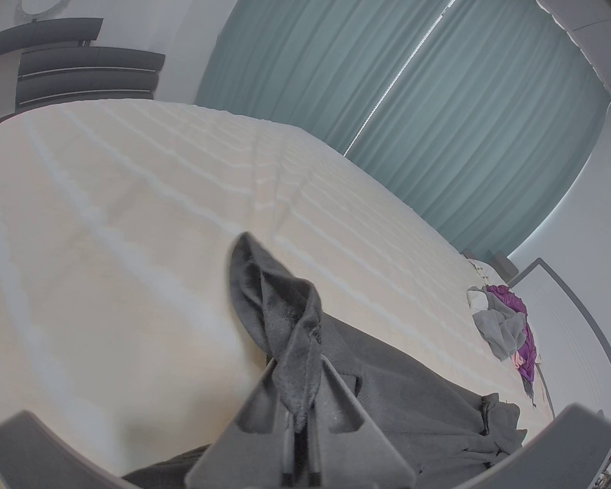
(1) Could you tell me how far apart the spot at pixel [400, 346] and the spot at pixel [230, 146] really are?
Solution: 443mm
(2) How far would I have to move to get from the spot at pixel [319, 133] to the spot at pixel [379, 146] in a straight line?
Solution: 486mm
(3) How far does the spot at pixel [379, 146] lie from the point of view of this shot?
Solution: 1368mm
